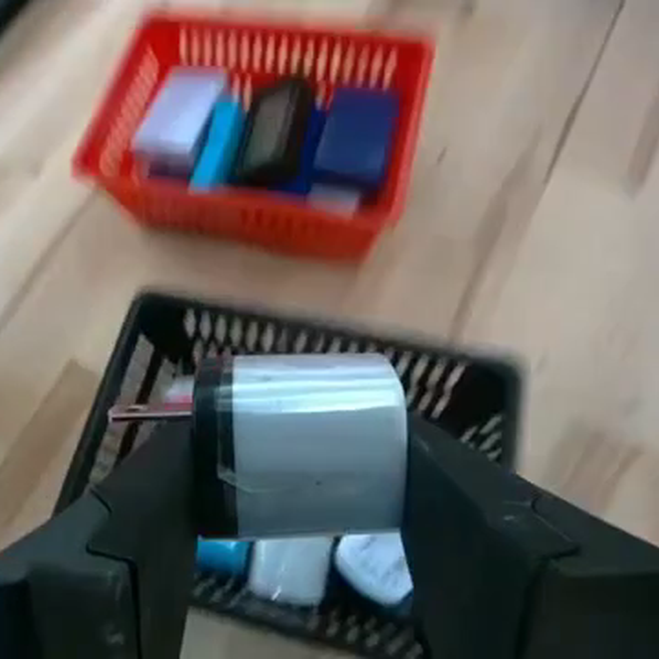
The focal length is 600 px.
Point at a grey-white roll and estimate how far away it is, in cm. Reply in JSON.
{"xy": [297, 445], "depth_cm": 9.0}
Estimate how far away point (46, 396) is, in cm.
29.1
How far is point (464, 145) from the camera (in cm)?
32.3
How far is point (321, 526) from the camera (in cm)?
9.3
